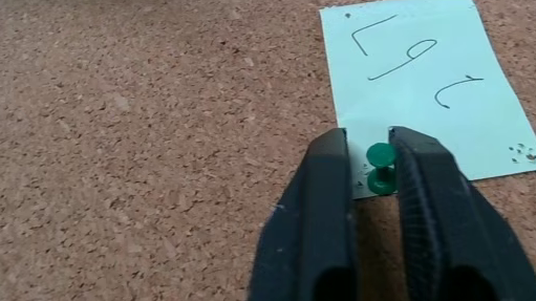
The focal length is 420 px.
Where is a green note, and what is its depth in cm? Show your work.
Position in the image: (427, 84)
Endpoints: (333, 104), (506, 77)
Apparent span = √((506 - 333)² + (104 - 77)²) = 175 px
True span ≈ 5.1 cm
Depth = focal length × true span / apparent span = 420 × 5.1 / 175 = 12.2 cm
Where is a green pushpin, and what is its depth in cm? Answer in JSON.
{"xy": [380, 166], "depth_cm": 9.7}
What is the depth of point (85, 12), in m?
0.160
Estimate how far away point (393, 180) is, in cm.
9.9
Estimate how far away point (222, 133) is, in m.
0.117
